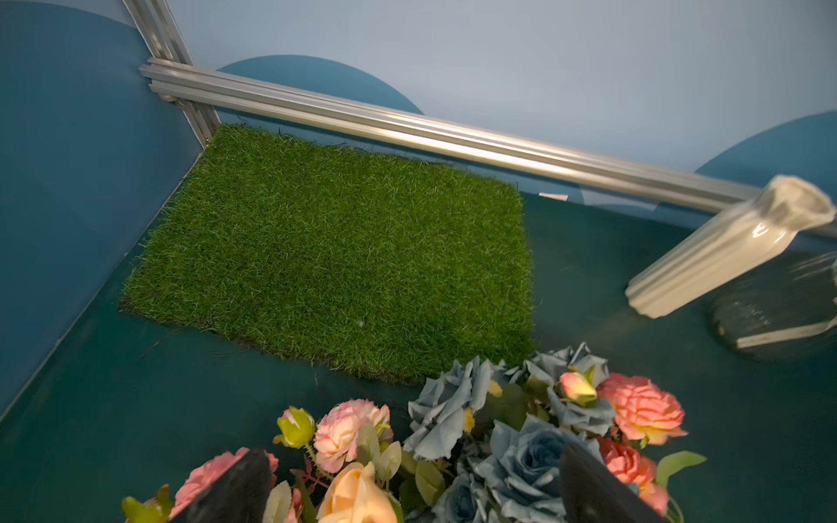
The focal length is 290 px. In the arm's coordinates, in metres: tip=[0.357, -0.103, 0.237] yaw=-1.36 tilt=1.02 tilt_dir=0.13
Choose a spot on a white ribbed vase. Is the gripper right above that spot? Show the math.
White ribbed vase: at (751, 231)
Where the gripper would land: (384, 466)
Error right in the image ≈ 0.321 m
Error up in the image ≈ 0.172 m
Image right, in the arm's axes = (cos(yaw), sin(yaw)) = (cos(-1.36), sin(-1.36)) = (0.209, -0.978)
Image up, in the arm's axes = (-sin(yaw), cos(yaw)) = (0.978, 0.209)
Move = error right × image right + error up × image up = 0.321 × (0.209, -0.978) + 0.172 × (0.978, 0.209) = (0.235, -0.278) m
New position = tip + move = (0.357, -0.103) + (0.235, -0.278) = (0.592, -0.381) m
Distance to move = √(0.235² + (-0.278)²) = 0.364 m
Lined up (within 0.02 m)? 0.364 ≥ 0.02, so no
